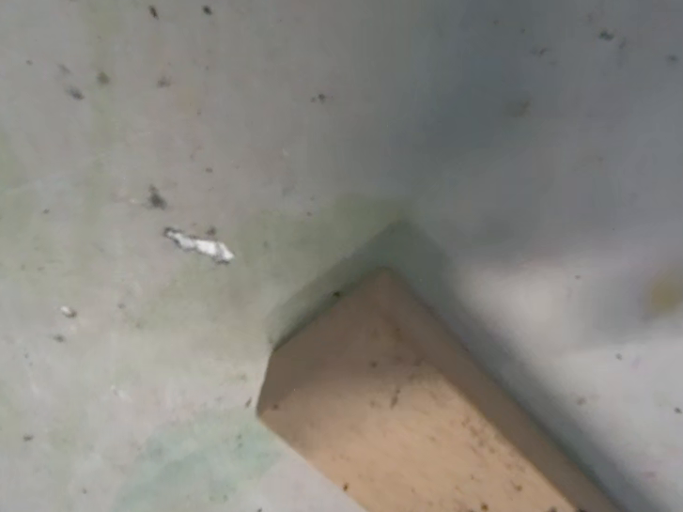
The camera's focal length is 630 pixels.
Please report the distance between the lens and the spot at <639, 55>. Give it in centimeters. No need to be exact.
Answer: 9 centimeters
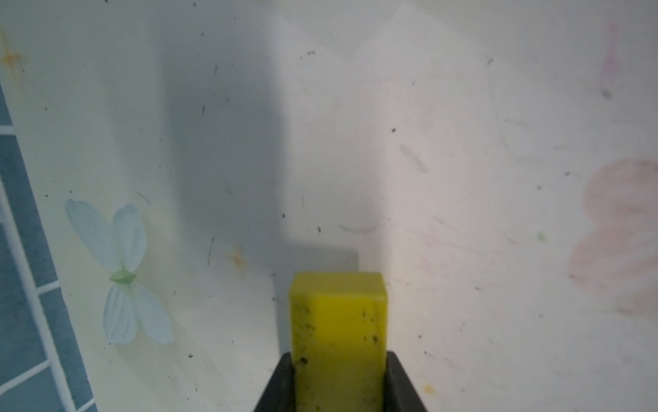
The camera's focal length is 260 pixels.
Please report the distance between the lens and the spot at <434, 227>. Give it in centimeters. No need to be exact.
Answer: 9 centimeters
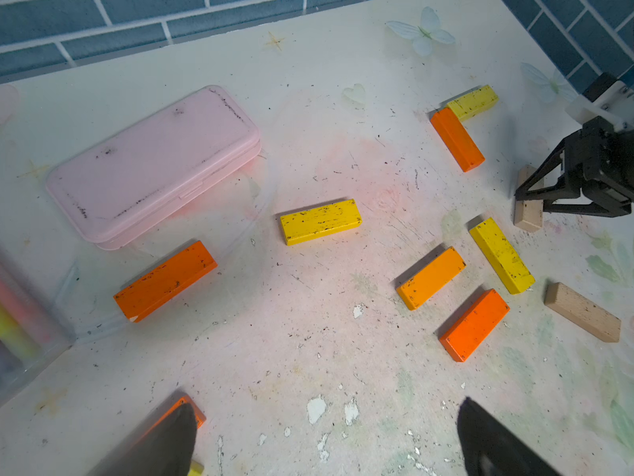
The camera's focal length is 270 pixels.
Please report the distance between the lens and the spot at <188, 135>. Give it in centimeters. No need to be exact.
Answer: 29 centimeters
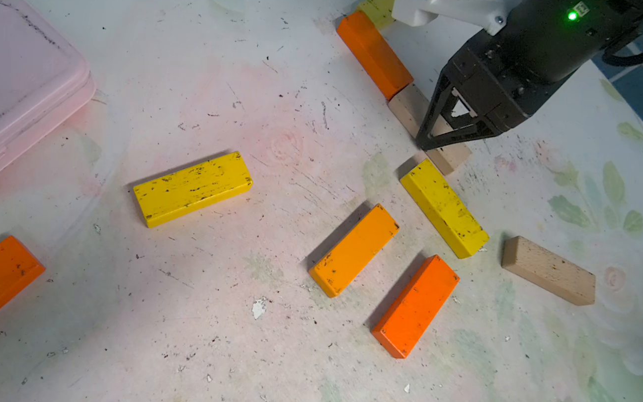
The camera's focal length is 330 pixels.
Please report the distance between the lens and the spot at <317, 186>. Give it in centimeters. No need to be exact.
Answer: 30 centimeters
